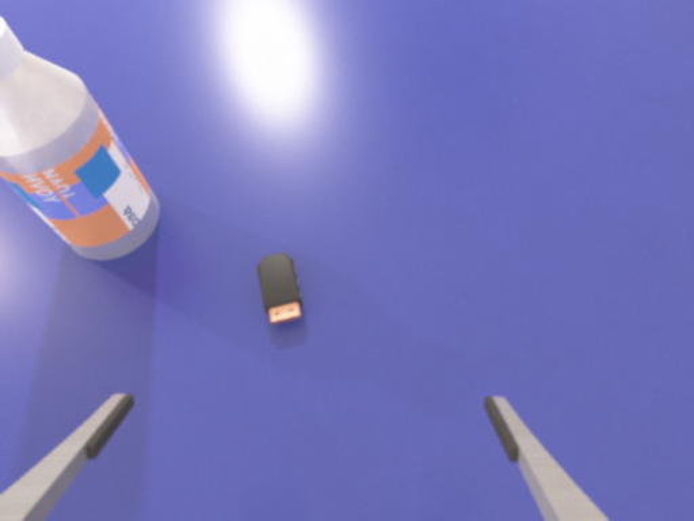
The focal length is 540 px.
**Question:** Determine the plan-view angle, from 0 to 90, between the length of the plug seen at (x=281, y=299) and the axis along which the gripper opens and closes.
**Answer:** 77 deg

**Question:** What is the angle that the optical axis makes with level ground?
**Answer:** 59 deg

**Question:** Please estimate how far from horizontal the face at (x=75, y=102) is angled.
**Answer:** 60 deg

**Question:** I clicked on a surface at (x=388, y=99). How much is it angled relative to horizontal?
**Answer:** 0 deg

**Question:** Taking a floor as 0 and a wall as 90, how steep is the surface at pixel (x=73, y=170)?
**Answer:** 90 deg

